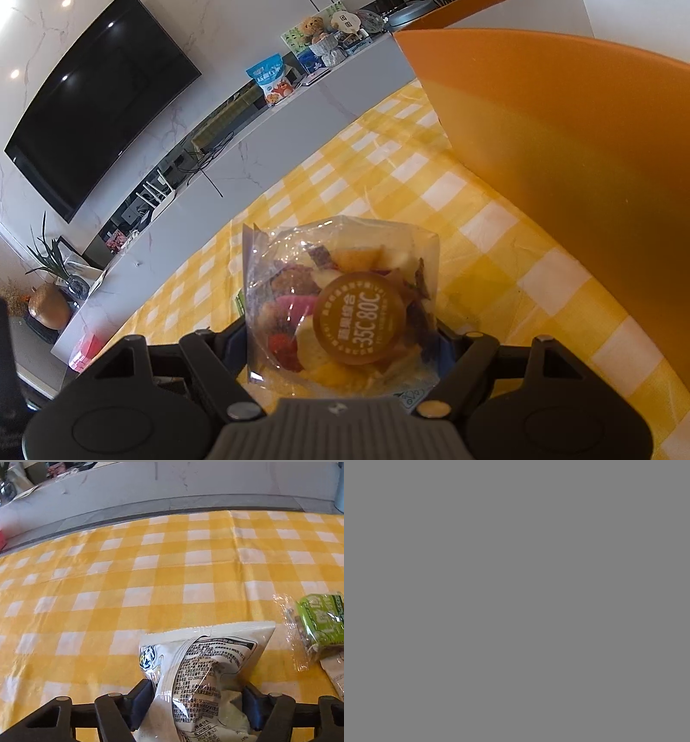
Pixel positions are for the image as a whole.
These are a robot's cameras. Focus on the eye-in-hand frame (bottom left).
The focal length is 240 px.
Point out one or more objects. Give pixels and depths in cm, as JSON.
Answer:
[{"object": "white snack bag", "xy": [206, 670], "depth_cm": 11.5}, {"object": "green packet", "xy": [327, 622], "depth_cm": 15.3}, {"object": "yellow checked tablecloth", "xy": [100, 581], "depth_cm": 27.2}, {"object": "white console", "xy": [164, 472], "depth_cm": 127.4}]

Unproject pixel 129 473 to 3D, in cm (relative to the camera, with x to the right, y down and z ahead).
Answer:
(-27.5, -78.3, 128.4)

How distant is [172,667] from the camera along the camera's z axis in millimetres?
124

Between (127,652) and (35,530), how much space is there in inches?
70.76

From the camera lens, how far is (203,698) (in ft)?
0.357

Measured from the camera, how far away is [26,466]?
4.699 ft

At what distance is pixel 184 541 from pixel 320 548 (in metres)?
0.179

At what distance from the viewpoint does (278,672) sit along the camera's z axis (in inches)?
6.38

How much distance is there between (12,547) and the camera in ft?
4.821

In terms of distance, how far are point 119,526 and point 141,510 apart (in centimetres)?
106.5

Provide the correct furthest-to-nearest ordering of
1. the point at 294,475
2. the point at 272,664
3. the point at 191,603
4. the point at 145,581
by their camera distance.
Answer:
1. the point at 294,475
2. the point at 145,581
3. the point at 191,603
4. the point at 272,664

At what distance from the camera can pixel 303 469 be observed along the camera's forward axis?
1116mm

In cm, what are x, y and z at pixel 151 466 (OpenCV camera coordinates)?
(-14.1, -81.0, 124.6)

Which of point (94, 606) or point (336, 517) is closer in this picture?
point (94, 606)

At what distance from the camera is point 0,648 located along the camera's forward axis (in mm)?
228

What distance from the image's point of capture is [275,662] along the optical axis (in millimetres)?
169

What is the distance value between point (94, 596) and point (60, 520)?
5.163 feet

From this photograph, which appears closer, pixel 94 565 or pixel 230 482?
pixel 94 565
